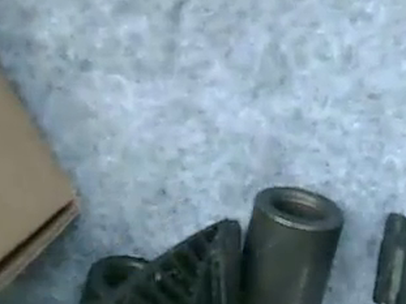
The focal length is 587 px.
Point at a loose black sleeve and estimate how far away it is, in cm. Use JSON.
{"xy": [284, 281], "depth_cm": 10.8}
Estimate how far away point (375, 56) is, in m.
0.11
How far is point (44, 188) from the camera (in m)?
0.12
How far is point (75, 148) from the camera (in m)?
0.12
